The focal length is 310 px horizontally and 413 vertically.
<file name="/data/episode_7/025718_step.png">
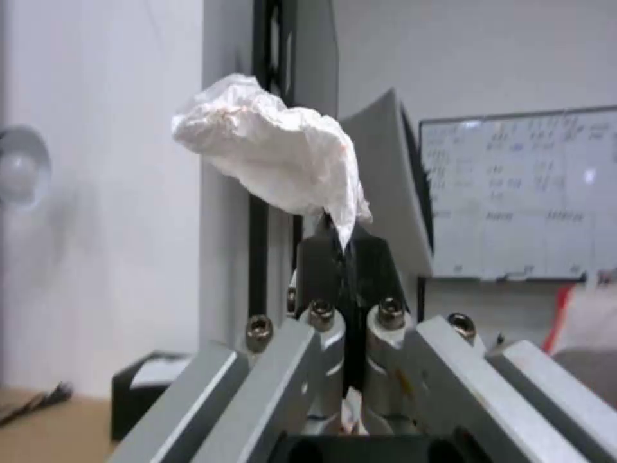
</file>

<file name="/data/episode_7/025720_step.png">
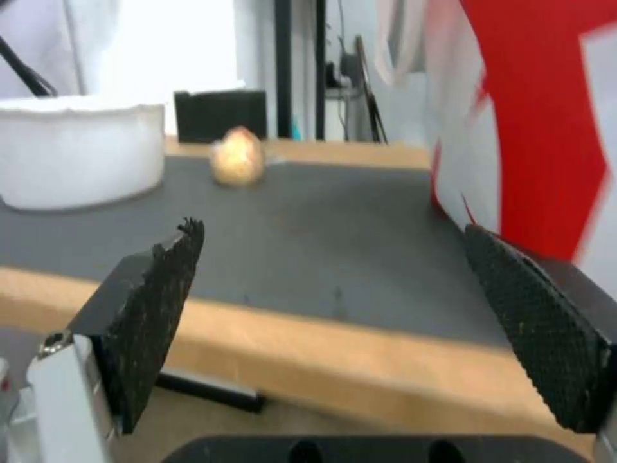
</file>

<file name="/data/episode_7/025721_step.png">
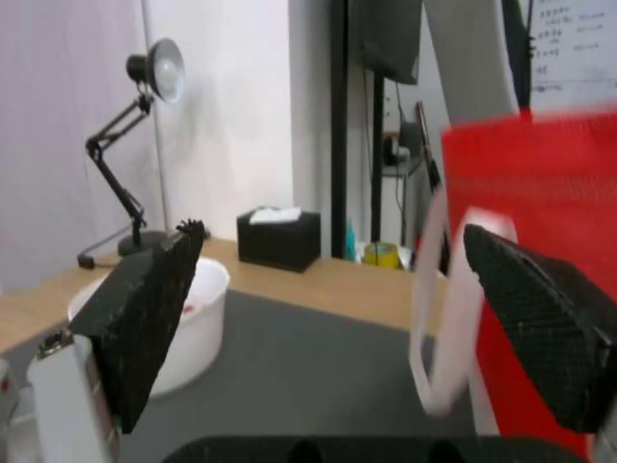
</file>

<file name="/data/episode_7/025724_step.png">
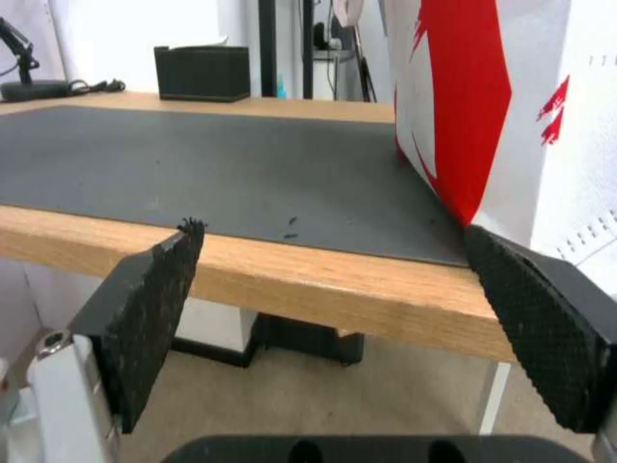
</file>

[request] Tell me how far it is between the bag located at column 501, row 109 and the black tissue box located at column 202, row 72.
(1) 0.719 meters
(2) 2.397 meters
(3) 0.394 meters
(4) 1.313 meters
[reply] 1
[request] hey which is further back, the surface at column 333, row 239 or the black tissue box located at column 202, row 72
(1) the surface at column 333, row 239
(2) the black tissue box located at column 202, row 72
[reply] 2
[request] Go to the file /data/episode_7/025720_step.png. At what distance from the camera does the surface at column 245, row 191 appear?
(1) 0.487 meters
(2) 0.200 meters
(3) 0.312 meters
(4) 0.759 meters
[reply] 1
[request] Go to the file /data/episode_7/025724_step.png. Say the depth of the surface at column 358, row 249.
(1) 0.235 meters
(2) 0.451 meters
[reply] 1
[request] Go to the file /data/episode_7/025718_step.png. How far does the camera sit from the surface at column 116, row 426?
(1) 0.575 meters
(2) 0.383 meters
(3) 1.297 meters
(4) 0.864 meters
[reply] 1
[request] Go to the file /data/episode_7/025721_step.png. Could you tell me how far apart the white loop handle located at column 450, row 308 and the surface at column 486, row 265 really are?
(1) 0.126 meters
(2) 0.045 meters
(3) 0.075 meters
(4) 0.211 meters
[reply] 1
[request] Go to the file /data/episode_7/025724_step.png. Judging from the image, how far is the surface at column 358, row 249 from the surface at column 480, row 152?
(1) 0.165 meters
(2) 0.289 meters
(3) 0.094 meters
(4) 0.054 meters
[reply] 3
